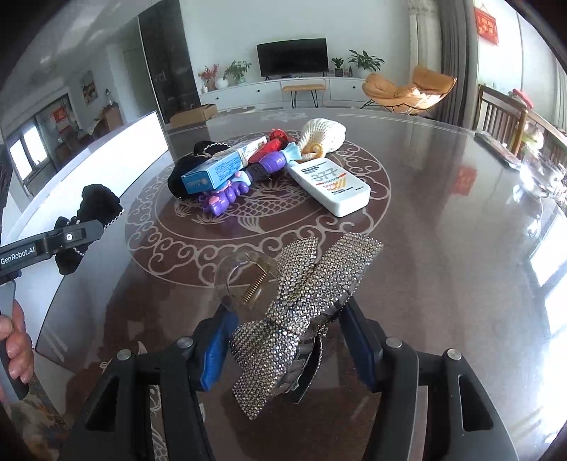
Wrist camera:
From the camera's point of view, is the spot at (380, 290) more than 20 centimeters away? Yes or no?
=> no
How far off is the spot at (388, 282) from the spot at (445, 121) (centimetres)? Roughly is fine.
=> 264
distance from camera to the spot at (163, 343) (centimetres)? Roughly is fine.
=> 13
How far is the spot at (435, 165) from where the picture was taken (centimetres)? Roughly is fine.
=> 25
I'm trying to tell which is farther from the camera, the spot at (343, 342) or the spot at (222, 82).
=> spot at (222, 82)
